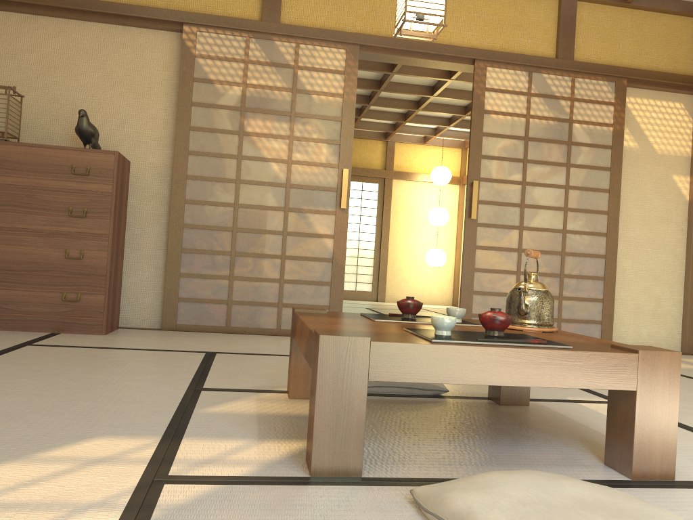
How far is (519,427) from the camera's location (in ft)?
6.96

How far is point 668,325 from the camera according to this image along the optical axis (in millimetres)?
5130

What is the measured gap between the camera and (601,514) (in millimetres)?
1139

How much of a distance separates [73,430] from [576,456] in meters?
1.49

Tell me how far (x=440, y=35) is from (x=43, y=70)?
3.03 metres

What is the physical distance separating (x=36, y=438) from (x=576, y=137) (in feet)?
14.8

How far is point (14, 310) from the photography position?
377cm

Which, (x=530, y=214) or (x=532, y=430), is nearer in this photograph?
(x=532, y=430)

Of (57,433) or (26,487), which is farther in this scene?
(57,433)

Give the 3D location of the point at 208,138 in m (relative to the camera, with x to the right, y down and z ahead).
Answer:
(-1.02, -0.90, 4.44)

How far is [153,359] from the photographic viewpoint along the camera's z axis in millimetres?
3045

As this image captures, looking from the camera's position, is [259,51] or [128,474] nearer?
[128,474]

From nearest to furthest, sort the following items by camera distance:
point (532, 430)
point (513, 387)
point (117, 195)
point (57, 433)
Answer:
1. point (57, 433)
2. point (532, 430)
3. point (513, 387)
4. point (117, 195)

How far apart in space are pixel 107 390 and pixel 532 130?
151 inches

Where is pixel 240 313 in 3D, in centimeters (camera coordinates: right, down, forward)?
(-79, 40, 447)

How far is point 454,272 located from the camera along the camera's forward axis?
1098 cm

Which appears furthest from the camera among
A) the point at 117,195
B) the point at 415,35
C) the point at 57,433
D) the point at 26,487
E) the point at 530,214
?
the point at 530,214

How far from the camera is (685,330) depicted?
511 cm

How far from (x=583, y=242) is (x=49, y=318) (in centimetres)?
401

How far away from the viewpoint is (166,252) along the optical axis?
4.49 metres

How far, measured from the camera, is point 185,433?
1.78 metres

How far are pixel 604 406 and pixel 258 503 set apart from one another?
1.84 metres

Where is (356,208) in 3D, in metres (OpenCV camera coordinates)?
(0.19, -0.91, 10.74)
